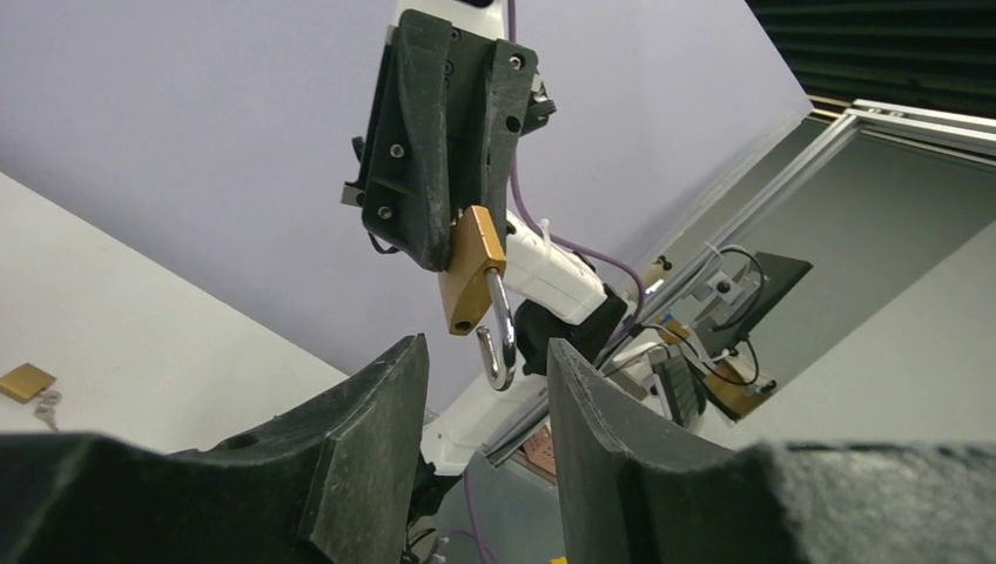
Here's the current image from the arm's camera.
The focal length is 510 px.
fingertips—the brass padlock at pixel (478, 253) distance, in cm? Approx. 3.3 centimetres.
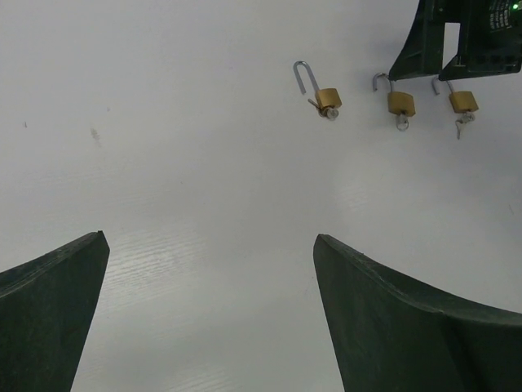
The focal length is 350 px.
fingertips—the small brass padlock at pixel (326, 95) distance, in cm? Approx. 38.9 centimetres.
